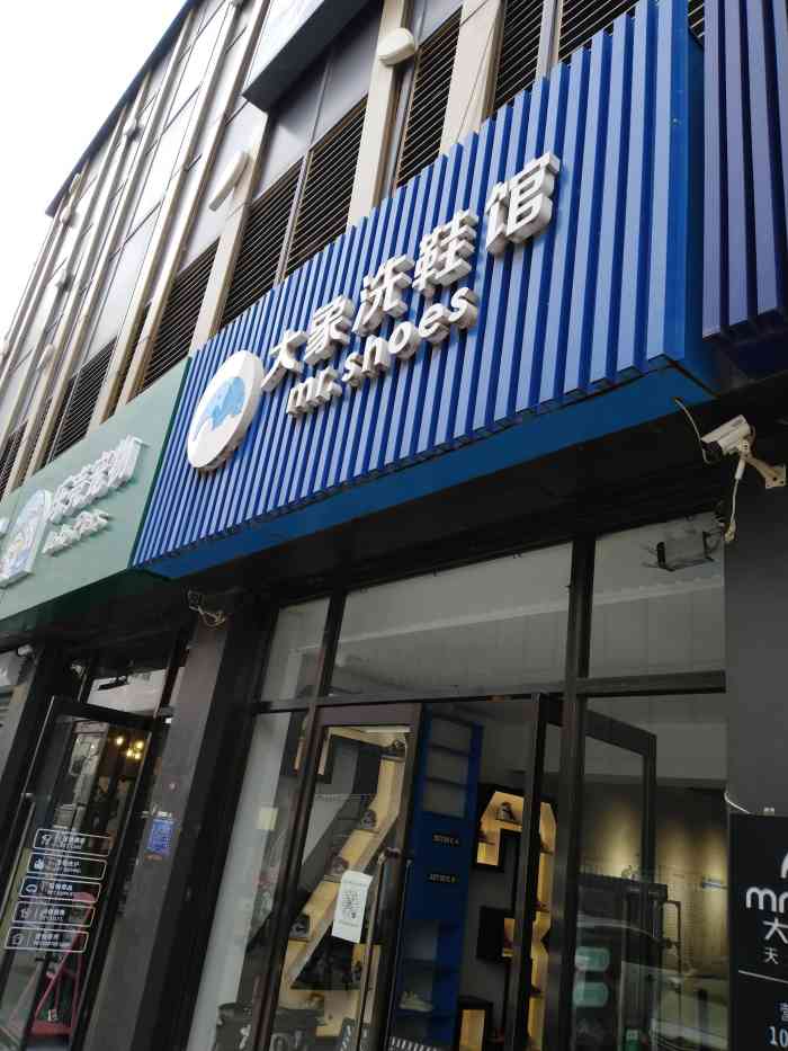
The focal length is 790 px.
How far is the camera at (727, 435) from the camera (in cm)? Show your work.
Edge pixels: (707, 449), (750, 424)
Physical size ≈ 17.2 cm
Size in pixels = √((750 − 707)² + (449 − 424)²) = 50 px
Distance from the camera = focal length × physical size ÷ size in pixels = 790 × 17.2 ÷ 50 = 271.8 cm
